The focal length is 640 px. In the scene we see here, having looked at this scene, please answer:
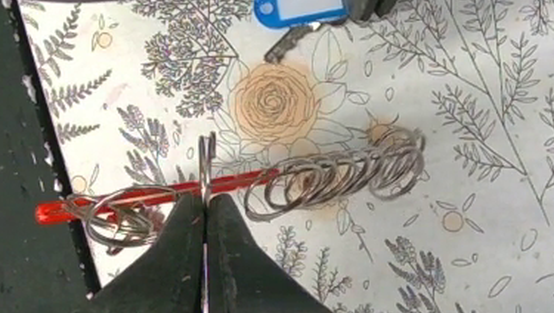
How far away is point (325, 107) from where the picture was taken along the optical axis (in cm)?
30.7

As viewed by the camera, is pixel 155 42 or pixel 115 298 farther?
pixel 155 42

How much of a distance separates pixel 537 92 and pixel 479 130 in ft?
0.10

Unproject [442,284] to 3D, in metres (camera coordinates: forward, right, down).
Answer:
(0.302, 0.074, 0.058)

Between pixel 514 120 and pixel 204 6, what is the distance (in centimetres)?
15.5

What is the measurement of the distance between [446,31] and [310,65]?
0.213 ft

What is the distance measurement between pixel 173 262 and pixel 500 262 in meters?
0.23

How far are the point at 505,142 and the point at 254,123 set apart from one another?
4.54 inches

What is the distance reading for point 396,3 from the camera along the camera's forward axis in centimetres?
30.7

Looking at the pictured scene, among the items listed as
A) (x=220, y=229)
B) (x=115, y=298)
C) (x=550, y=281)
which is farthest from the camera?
(x=550, y=281)

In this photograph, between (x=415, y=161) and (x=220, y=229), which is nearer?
(x=220, y=229)

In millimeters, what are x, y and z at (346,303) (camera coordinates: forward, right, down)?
(304, 31, 68)

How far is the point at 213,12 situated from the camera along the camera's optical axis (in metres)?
0.31

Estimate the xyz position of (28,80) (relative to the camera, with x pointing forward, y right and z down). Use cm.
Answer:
(31.3, -12.7, -3.9)

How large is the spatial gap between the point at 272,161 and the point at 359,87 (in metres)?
0.05

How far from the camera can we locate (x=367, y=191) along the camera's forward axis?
305 mm

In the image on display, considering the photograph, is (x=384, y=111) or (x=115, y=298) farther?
(x=384, y=111)

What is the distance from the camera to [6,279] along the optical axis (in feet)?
1.01

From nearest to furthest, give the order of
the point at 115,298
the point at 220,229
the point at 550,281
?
the point at 115,298
the point at 220,229
the point at 550,281

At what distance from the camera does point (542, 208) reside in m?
0.30

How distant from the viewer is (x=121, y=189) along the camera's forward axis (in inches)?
12.15

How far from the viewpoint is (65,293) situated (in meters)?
0.31

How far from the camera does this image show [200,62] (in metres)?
0.31
